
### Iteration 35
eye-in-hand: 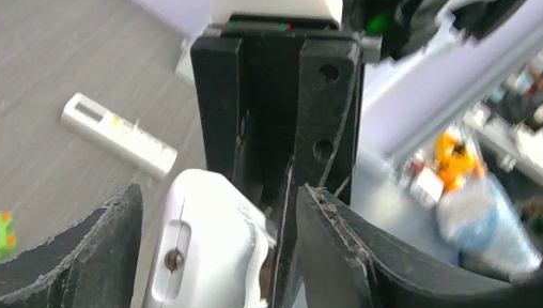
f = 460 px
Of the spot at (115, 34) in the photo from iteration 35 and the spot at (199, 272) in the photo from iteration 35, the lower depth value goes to the spot at (199, 272) in the photo from iteration 35.
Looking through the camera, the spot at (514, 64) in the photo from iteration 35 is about 79.0 centimetres away.

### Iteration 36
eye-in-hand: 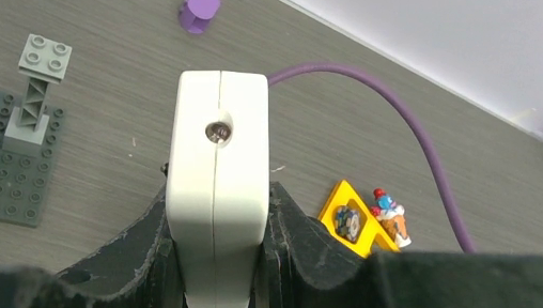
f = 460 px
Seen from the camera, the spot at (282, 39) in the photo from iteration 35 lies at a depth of 19.4 centimetres.
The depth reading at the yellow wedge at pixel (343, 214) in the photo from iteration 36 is 57.7 centimetres.
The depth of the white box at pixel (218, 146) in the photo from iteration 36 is 9.1 centimetres.
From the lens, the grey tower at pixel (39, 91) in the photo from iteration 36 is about 36.1 centimetres away.
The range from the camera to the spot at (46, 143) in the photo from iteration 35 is 51.6 centimetres.
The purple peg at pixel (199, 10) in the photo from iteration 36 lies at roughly 60.7 centimetres from the camera.
